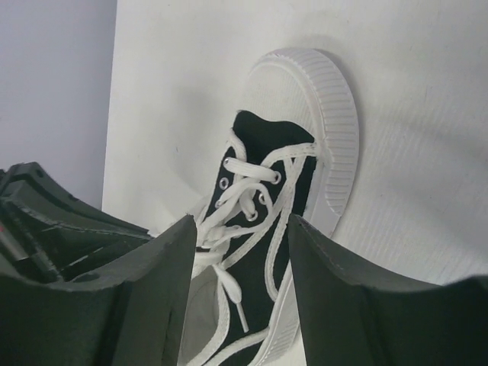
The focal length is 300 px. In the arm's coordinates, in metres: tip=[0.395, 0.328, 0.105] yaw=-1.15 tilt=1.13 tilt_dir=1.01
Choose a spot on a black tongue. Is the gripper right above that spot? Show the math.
Black tongue: pixel (261, 136)
Going straight down, the gripper lands at: (312, 213)
Error right in the picture ≈ -0.033 m
Error up in the picture ≈ 0.050 m
Picture right, in the arm's axes = (cos(yaw), sin(yaw)) = (cos(-1.15), sin(-1.15)) = (0.408, -0.913)
Picture up, in the arm's axes = (-sin(yaw), cos(yaw)) = (0.913, 0.408)
Move = error right × picture right + error up × picture up = -0.033 × (0.408, -0.913) + 0.050 × (0.913, 0.408) = (0.032, 0.051) m
New position = tip + move = (0.395, 0.328) + (0.032, 0.051) = (0.427, 0.379) m
Distance to move = √(0.032² + 0.051²) = 0.060 m
Lined up (within 0.02 m)? 0.060 ≥ 0.02, so no
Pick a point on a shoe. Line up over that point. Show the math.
Shoe: pixel (288, 162)
Going straight down, the gripper lands at: (312, 213)
Error right in the picture ≈ -0.007 m
Error up in the picture ≈ 0.031 m
Picture right, in the arm's axes = (cos(yaw), sin(yaw)) = (cos(-1.15), sin(-1.15)) = (0.408, -0.913)
Picture up, in the arm's axes = (-sin(yaw), cos(yaw)) = (0.913, 0.408)
Move = error right × picture right + error up × picture up = -0.007 × (0.408, -0.913) + 0.031 × (0.913, 0.408) = (0.025, 0.019) m
New position = tip + move = (0.395, 0.328) + (0.025, 0.019) = (0.420, 0.347) m
Distance to move = √(0.025² + 0.019²) = 0.031 m
Lined up before the move (within 0.02 m)? 0.031 ≥ 0.02, so no
